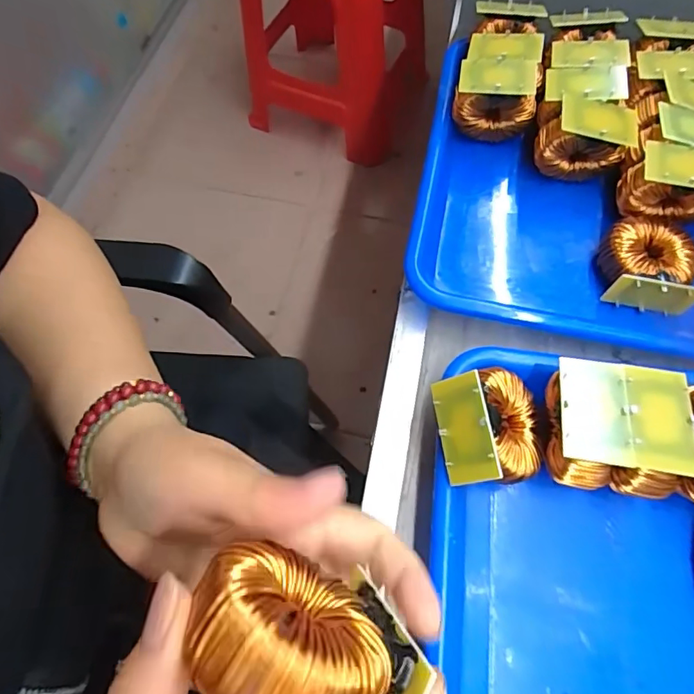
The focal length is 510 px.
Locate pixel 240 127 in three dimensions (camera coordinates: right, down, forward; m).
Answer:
(-0.277, -0.576, 1.257)

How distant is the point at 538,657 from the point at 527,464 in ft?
0.291

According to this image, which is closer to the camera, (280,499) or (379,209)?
(280,499)

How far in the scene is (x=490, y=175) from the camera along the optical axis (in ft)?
1.203

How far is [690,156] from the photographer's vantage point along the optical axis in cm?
28.7

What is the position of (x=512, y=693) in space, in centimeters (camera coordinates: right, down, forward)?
(7.7, 15.7, 26.1)

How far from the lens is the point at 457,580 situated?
27.2 centimetres

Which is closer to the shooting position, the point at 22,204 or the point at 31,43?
the point at 22,204

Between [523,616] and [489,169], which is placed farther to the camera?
[489,169]

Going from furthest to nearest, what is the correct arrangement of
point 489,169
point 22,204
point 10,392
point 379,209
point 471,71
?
point 379,209
point 489,169
point 471,71
point 22,204
point 10,392

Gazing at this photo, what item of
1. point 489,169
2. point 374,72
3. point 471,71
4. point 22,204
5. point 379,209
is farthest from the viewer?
point 379,209

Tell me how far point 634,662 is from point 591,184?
28.3 cm

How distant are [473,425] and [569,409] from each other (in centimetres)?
4.6

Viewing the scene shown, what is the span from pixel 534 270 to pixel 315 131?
97.4cm

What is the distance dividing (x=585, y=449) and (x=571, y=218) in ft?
0.602

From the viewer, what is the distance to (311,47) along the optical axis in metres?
1.322

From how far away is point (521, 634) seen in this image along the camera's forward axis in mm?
270

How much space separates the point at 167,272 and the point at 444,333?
244 mm

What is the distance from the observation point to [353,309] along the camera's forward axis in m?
1.074

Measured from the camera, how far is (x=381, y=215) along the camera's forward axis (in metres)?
1.163

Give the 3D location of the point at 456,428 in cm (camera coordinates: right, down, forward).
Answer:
(5.5, 3.8, 26.1)

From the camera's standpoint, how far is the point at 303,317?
3.566 feet

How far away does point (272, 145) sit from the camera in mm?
1225
